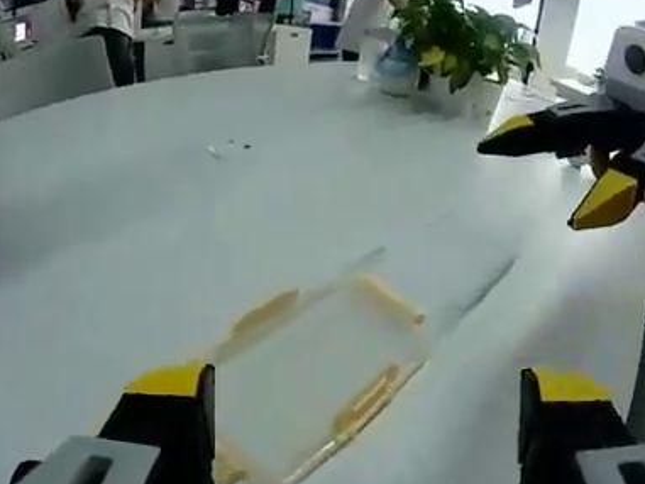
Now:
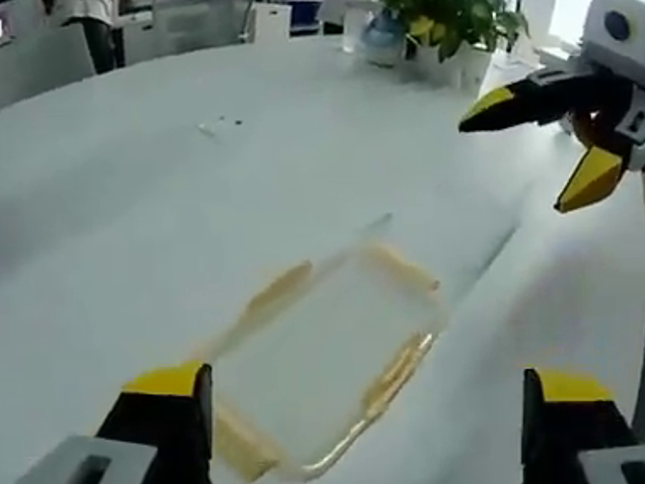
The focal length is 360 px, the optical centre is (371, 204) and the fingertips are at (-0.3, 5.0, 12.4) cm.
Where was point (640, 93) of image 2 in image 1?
out of view
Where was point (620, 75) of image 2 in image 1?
[638, 111]
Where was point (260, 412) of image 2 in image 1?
[234, 428]
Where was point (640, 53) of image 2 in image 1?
out of view
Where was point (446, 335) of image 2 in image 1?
[426, 368]
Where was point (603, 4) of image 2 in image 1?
[624, 39]
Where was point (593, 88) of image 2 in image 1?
[612, 122]
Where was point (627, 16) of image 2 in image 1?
out of view
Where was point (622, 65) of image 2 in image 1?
[640, 100]
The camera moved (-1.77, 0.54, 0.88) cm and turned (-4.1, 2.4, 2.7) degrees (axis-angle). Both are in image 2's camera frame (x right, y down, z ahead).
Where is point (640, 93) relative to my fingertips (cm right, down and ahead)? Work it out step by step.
Match in image 1: out of view, so can't triangulate
Depth ≈ 19.1 cm
Right of the camera ≈ 18.9 cm
Down from the camera ≈ -7.8 cm
Offset = (right, down, depth) − fingertips = (18.9, -7.8, 19.1) − (-0.3, 5.0, 12.4) = (19.2, -12.8, 6.7) cm
Between the fingers? no
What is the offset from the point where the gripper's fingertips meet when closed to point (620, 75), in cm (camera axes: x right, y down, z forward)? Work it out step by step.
Match in image 1: (638, 111)
Lens distortion: too large to triangulate
Depth ≈ 20.4 cm
Right of the camera ≈ 18.2 cm
Down from the camera ≈ -9.5 cm
Offset = (right, down, depth) − fingertips = (18.2, -9.5, 20.4) − (-0.3, 5.0, 12.4) = (18.5, -14.5, 8.0) cm
Between the fingers? no
